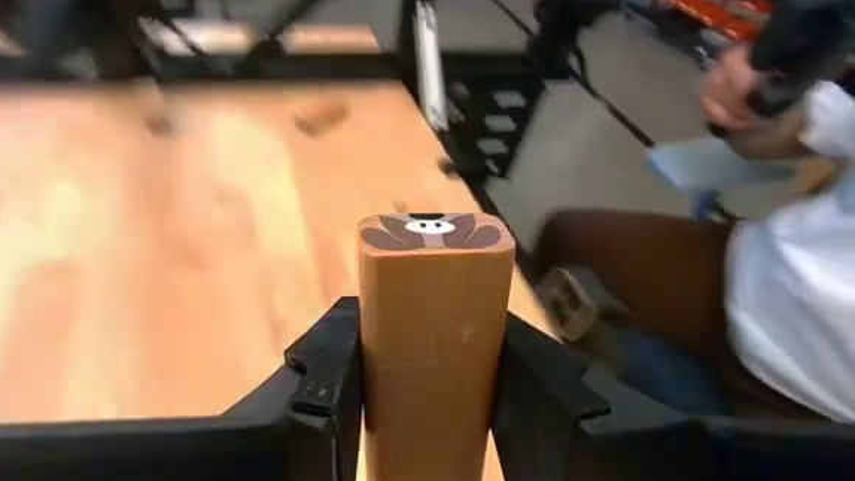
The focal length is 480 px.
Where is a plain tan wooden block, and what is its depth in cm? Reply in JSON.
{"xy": [434, 349], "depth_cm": 8.1}
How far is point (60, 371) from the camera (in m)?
0.32
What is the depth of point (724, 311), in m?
0.54
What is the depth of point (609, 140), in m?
2.39
